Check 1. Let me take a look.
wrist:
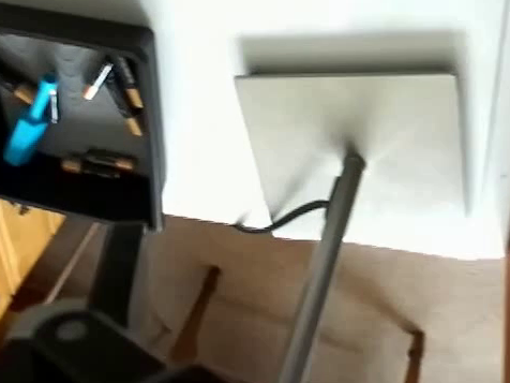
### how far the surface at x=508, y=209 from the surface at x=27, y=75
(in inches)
About 15.1 inches

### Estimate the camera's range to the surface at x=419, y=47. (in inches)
About 20.1 inches

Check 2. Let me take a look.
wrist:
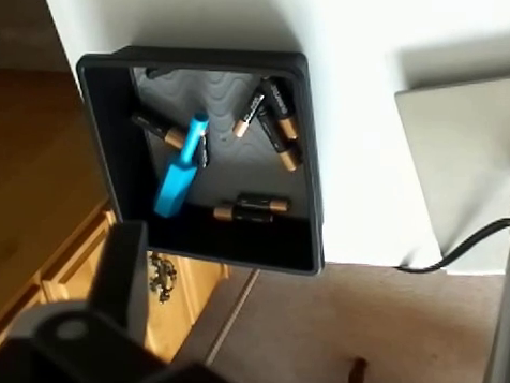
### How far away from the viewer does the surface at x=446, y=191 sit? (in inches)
About 22.4 inches

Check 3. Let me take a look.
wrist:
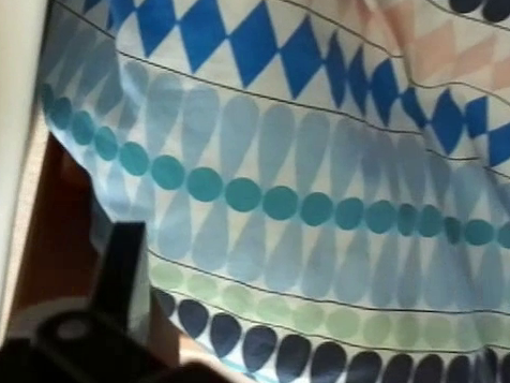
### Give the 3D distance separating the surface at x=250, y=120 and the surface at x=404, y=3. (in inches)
About 4.0 inches

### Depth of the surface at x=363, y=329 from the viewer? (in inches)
About 16.6 inches

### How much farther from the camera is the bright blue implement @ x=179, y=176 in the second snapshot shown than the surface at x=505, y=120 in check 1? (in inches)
4.1 inches

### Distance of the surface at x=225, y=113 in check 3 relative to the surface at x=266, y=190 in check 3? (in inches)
About 1.7 inches

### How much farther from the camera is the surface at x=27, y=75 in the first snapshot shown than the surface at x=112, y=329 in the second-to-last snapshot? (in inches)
19.7 inches

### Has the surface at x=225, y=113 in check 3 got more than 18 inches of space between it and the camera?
No

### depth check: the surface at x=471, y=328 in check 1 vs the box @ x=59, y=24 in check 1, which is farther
The surface at x=471, y=328 in check 1

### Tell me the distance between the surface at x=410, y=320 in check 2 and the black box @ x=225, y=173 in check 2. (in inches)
About 40.3 inches

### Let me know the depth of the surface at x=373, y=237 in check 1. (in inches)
About 25.1 inches

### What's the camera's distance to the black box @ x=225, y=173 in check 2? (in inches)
About 24.9 inches

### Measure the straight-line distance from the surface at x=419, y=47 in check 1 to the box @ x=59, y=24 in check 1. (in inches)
About 10.0 inches

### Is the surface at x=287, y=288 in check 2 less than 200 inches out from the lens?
Yes

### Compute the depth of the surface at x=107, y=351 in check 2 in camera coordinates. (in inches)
About 4.4 inches

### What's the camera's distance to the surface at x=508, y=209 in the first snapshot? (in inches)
About 23.2 inches

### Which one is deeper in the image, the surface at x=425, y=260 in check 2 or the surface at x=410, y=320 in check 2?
The surface at x=410, y=320 in check 2

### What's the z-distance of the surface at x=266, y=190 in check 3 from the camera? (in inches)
About 15.2 inches

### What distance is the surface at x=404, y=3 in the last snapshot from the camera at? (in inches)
About 15.6 inches

